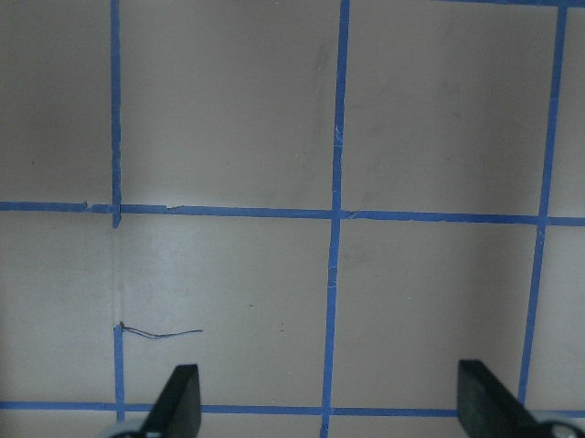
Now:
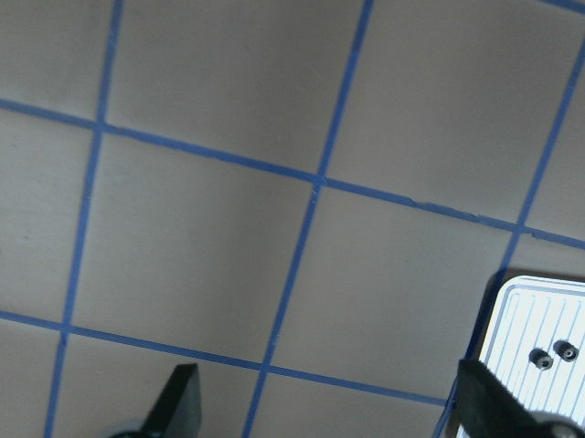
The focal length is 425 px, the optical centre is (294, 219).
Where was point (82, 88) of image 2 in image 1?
[318, 184]
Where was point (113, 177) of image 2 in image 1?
[354, 258]
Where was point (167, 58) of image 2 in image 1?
[389, 142]
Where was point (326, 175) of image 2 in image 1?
[548, 215]
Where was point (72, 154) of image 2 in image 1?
[315, 245]
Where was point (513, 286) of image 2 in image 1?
out of view
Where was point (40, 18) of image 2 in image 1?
[275, 133]
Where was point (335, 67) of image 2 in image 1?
[539, 116]
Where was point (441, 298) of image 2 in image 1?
out of view
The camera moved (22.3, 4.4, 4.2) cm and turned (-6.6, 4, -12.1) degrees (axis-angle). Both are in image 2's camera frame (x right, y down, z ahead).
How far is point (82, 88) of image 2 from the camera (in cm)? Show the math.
Same point in image 1: (318, 184)
Lens distortion: small
Without the rotation = (318, 184) rotated by (6.6, -4, 12.1) degrees = (301, 137)
Disparity in x = 301 - 82 = 219 px
Pixels from centre = 301 - 294 = 7 px
Depth = (focal length · move right - pixels from centre · move ahead) / disparity = (425 · 22.3 - 7 · 4.2) / 219 = (9477.5 - 29.4) / 219 = 9448.1 / 219 = 43.1 cm
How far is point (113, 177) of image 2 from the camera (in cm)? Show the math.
Same point in image 1: (354, 258)
Lens distortion: small
Without the rotation = (354, 258) rotated by (6.6, -4, 12.1) degrees = (320, 218)
Disparity in x = 320 - 113 = 207 px
Pixels from centre = 320 - 294 = 26 px
Depth = (focal length · move right - pixels from centre · move ahead) / disparity = (425 · 22.3 - 26 · 4.2) / 207 = (9477.5 - 109.2) / 207 = 9368.3 / 207 = 45.3 cm
